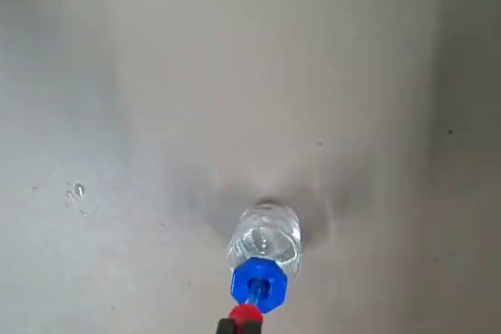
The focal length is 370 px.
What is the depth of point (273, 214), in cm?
29.1
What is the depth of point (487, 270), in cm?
31.5
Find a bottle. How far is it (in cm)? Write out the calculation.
Location: (265, 245)
Edge pixels: (231, 242), (297, 268)
Size in the image = √((297 − 231)² + (268 − 242)²) = 71 px
Real size ≈ 5.2 cm
Depth = focal length × real size / size in the image = 370 × 5.2 / 71 = 27.1 cm
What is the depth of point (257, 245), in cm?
25.5
